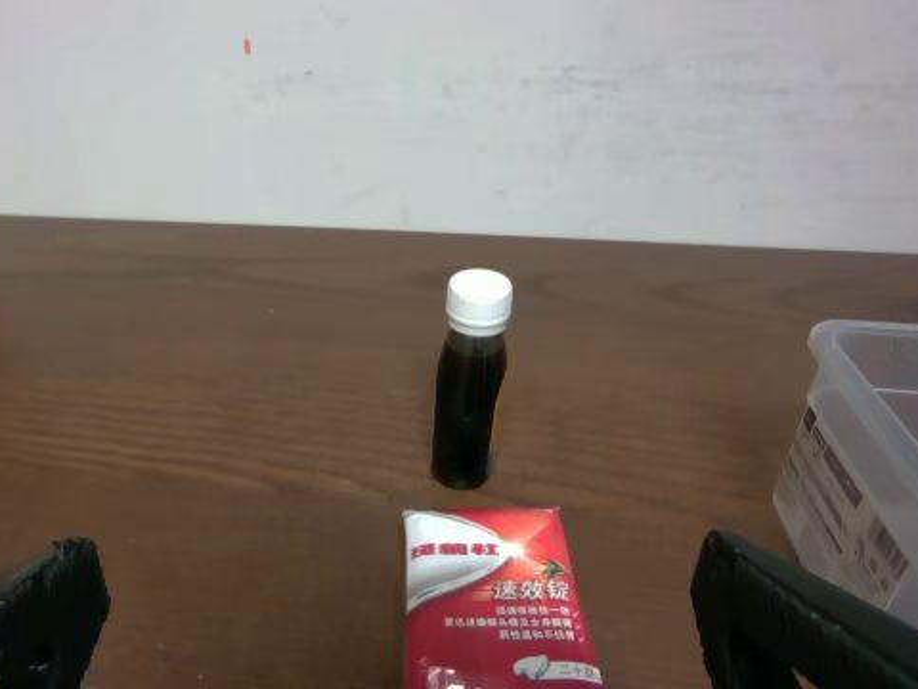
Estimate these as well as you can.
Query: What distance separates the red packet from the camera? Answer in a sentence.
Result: From the look of it, the red packet is 22.4 centimeters from the camera.
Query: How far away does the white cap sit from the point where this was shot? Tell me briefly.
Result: The white cap is at a depth of 28.1 centimeters.
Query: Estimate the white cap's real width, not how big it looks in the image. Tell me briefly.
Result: In reality, the white cap is 2.9 centimeters wide.
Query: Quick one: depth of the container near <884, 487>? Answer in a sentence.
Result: The range from the camera to the container near <884, 487> is 22.8 centimeters.
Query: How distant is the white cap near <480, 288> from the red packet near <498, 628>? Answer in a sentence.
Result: Taking depth into account, the red packet near <498, 628> and the white cap near <480, 288> are 14.0 centimeters apart.
